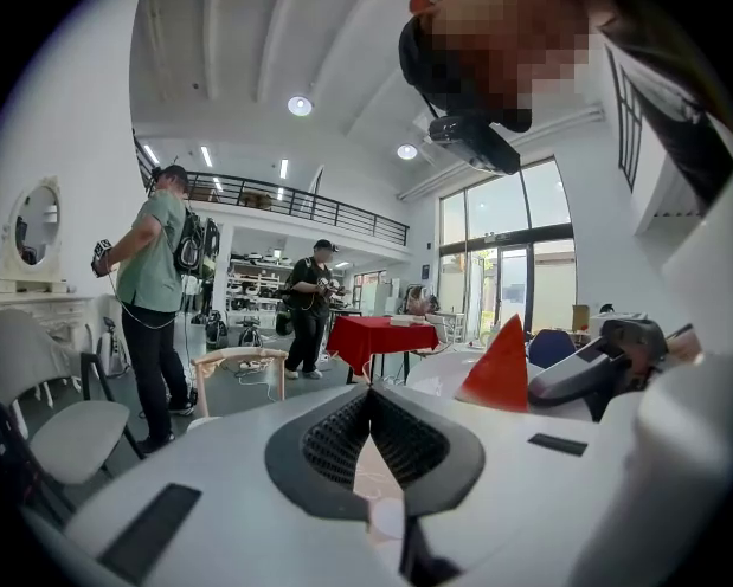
which is deeper the spot at (411,167) or the red-covered table located at (383,334)
The spot at (411,167).
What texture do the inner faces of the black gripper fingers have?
They have a grid-like texture of small, repeated bumps or holes.
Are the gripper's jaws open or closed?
The jaws look nearly closed, with their tips meeting and nothing clearly held between them.
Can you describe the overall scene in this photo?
The photo shows a bright, white-walled room with a high ceiling, a railed upper level and tall windows, seen through a wide fisheye lens. Two people wearing backpacks stand on the left and in the middle, and another person with a pixelated face leans in close at the top right. Chairs, tables and shelves of equipment are spread around the room.
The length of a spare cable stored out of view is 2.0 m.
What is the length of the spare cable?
The spare cable is 2.0 m long.
